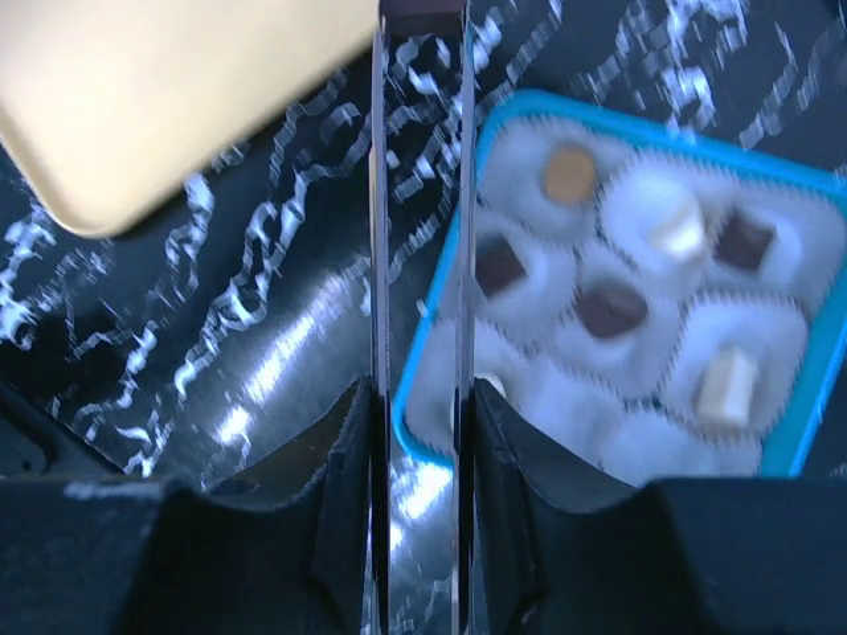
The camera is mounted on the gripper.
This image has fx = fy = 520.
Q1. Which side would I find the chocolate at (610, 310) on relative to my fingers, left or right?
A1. Right

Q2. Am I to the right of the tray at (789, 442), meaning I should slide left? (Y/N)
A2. N

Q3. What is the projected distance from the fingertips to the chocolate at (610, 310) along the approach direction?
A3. Around 9.7 cm

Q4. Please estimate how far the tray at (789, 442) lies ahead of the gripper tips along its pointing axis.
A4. Around 3.4 cm

